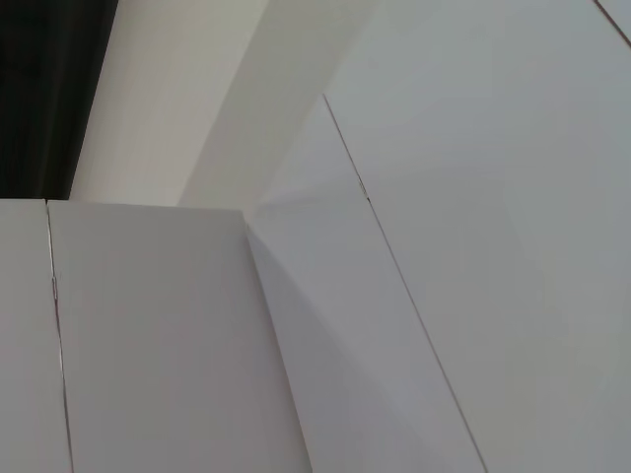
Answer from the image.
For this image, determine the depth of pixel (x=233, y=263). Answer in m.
1.250 m
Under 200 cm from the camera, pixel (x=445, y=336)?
yes
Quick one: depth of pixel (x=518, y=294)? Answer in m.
0.716 m
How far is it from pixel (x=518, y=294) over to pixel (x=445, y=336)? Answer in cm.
13.2 cm
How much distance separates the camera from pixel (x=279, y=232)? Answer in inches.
48.6 in
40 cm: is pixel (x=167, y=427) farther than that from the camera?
yes
